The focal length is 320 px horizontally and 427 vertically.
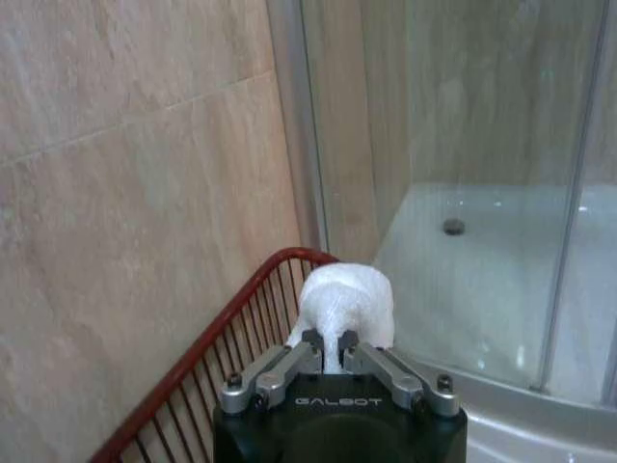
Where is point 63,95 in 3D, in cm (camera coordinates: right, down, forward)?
(-19.6, -8.3, 24.3)

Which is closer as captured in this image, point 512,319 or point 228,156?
point 228,156

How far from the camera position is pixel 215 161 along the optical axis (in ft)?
1.243

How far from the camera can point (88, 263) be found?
270mm

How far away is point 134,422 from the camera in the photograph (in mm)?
309

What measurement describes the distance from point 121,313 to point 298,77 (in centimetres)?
32.8

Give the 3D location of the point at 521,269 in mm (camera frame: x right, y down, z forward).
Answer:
(288, 34, 431)

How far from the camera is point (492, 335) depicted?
482mm

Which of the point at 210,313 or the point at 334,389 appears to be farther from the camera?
the point at 210,313

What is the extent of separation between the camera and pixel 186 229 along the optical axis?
0.353 meters

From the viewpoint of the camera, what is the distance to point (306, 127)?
484mm

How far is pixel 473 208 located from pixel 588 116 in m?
0.140

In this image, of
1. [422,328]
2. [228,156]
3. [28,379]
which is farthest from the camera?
[422,328]

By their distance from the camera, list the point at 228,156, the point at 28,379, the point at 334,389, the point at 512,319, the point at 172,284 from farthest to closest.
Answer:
1. the point at 512,319
2. the point at 228,156
3. the point at 172,284
4. the point at 28,379
5. the point at 334,389

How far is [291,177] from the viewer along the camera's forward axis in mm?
513

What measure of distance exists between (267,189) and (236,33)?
16.1 cm

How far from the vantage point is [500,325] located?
0.470 m

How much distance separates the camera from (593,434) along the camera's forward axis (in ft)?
1.536

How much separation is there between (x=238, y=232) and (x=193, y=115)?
0.423 ft

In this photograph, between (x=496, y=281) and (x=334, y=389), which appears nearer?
(x=334, y=389)

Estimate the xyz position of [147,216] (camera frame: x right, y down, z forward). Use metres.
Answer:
(-0.166, -0.015, 0.313)

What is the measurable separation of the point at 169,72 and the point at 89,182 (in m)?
0.113

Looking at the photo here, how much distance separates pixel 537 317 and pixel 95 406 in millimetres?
542
